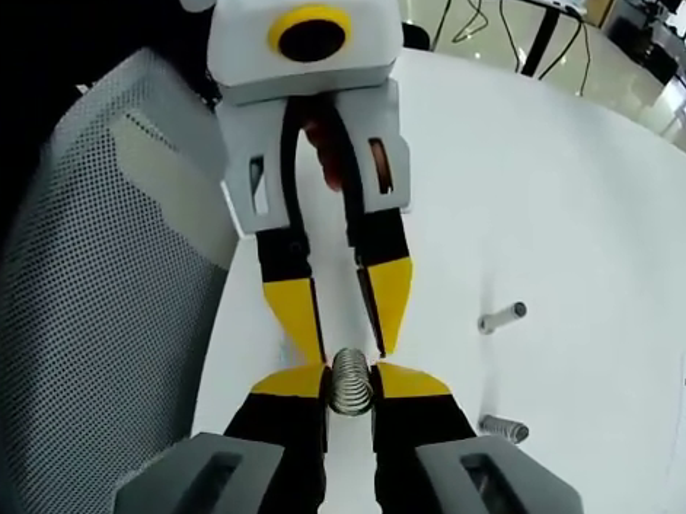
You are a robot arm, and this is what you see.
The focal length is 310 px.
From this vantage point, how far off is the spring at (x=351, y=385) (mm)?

107 millimetres

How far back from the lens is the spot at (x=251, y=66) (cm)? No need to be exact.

9 centimetres

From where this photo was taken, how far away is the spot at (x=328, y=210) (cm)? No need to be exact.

28 centimetres

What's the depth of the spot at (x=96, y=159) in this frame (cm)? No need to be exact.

16 centimetres

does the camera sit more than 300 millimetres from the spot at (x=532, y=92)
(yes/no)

Yes

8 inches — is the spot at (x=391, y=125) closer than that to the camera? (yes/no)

Yes

